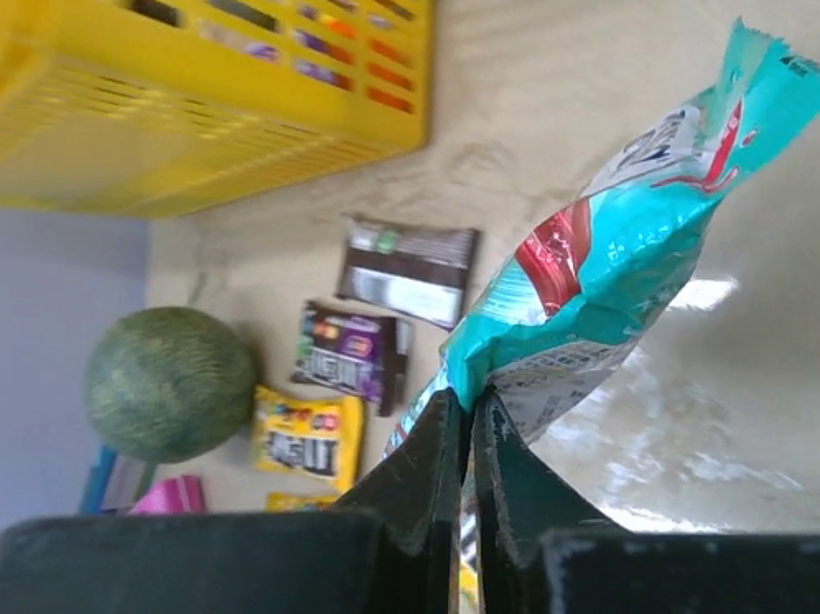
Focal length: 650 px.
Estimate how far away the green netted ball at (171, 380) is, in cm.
47.6
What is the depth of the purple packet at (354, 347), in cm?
42.0
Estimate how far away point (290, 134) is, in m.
0.358
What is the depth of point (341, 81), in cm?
34.8
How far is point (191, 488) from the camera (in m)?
0.575
